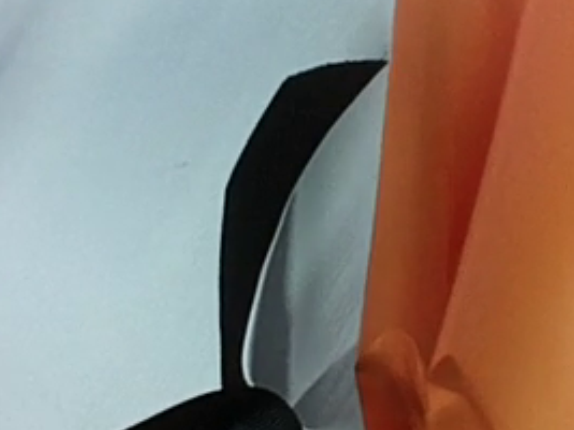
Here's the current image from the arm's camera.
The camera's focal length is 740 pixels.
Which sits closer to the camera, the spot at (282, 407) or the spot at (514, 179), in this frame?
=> The spot at (514, 179)
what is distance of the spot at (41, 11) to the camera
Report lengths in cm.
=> Approx. 43.9 centimeters
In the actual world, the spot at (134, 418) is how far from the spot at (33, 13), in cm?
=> Approx. 29.5 centimeters
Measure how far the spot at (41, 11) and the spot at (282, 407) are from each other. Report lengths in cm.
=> Approx. 33.0 centimeters
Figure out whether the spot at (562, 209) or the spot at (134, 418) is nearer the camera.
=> The spot at (562, 209)
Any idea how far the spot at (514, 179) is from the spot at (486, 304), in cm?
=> Approx. 1.5 centimeters
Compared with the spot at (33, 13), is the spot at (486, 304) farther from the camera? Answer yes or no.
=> No
